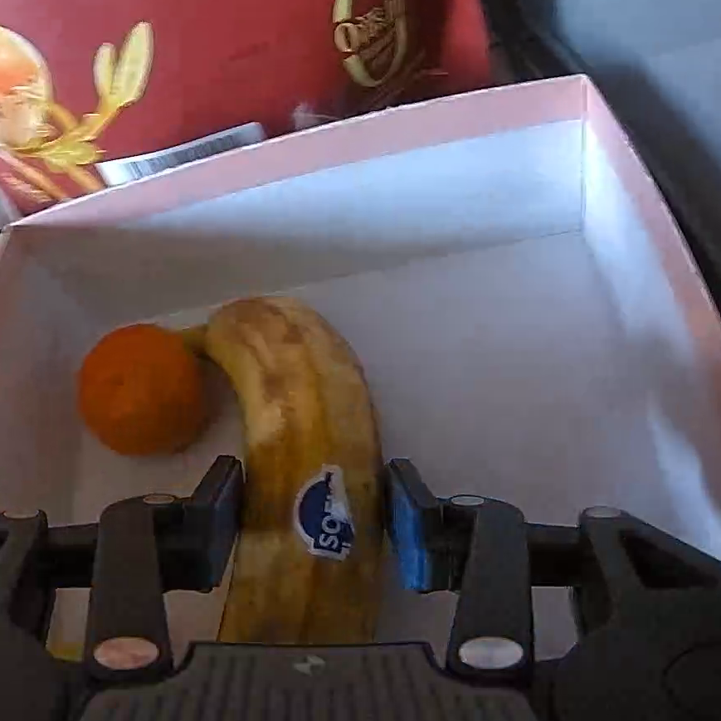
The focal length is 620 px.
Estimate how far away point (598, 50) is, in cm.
17.8
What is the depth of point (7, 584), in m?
0.065
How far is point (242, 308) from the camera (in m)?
0.189
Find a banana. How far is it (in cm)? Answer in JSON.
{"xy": [303, 413], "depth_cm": 15.8}
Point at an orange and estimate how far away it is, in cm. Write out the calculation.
Pixel: (141, 388)
Opposite edges: (138, 323), (146, 455)
Apparent size = sqrt((146 - 138)**2 + (455 - 323)**2) = 132 px
Physical size ~ 4.2 cm
Distance = focal length * physical size / apparent size = 620 * 4.2 / 132 = 19.7 cm
